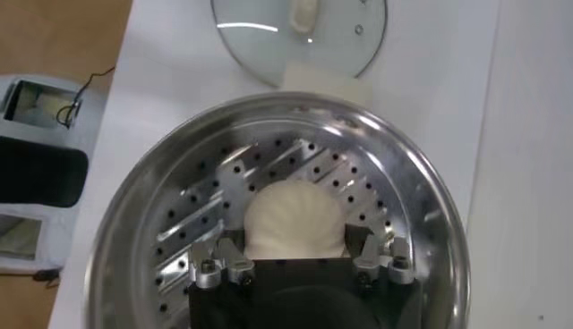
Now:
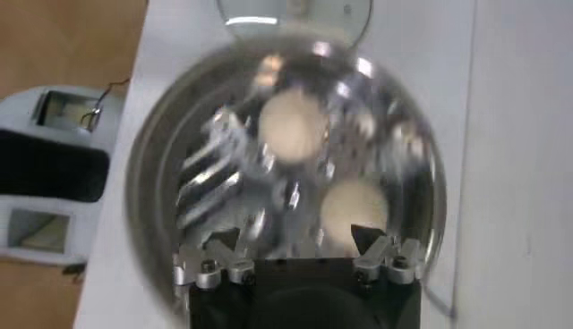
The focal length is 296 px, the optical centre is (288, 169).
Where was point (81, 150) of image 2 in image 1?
[55, 151]
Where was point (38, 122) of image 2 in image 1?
[7, 116]
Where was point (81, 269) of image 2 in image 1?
[53, 276]
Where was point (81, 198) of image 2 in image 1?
[54, 203]
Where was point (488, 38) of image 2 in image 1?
[506, 69]
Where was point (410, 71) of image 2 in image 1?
[422, 100]
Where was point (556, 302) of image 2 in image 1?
out of view
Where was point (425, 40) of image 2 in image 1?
[440, 67]
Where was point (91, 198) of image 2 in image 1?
[66, 203]
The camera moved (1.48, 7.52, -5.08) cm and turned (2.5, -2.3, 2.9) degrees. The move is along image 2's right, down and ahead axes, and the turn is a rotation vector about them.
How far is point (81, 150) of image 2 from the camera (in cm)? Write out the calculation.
In image 1: (55, 151)
Lens distortion: small
Corrected for the turn = (55, 151) rotated by (-2.5, 2.3, -2.9) degrees = (74, 175)
Disparity in y = 175 - 150 = 25 px
Pixels from centre = 175 - 169 = 6 px
Depth = (focal length × move down - pixels from centre × move ahead) / disparity = (296 × 7.52 - 6 × (-5.08)) / 25 = (2225.92 - (-30.48)) / 25 = 2256.4 / 25 = 90.3 cm
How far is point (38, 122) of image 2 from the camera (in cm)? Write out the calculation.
In image 1: (7, 116)
Lens distortion: small
Corrected for the turn = (7, 116) rotated by (-2.5, 2.3, -2.9) degrees = (28, 144)
Disparity in y = 144 - 122 = 22 px
Pixels from centre = 144 - 169 = -25 px
Depth = (focal length × move down - pixels from centre × move ahead) / disparity = (296 × 7.52 - (-25) × (-5.08)) / 22 = (2225.92 - 127) / 22 = 2098.92 / 22 = 95.4 cm
